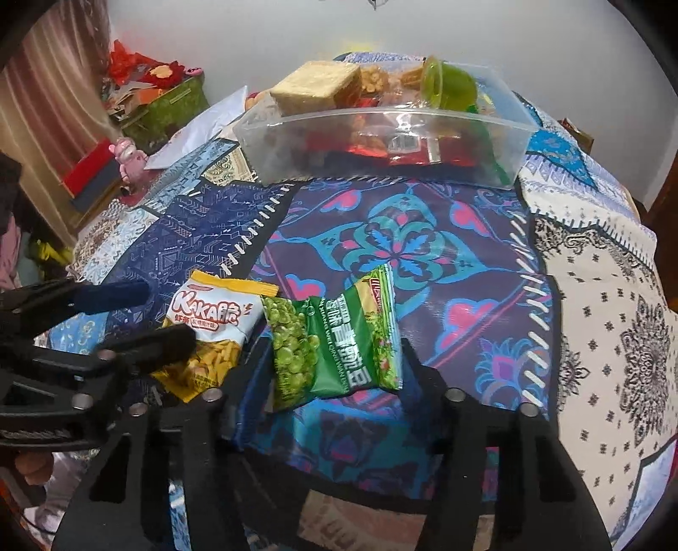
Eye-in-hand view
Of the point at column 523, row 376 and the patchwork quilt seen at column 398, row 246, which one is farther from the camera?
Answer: the patchwork quilt seen at column 398, row 246
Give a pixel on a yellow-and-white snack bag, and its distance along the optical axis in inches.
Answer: column 212, row 326, 5.1 inches
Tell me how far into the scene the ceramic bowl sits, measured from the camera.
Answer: no ceramic bowl visible
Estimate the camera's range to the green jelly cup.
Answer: 5.6 inches
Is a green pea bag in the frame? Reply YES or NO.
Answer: YES
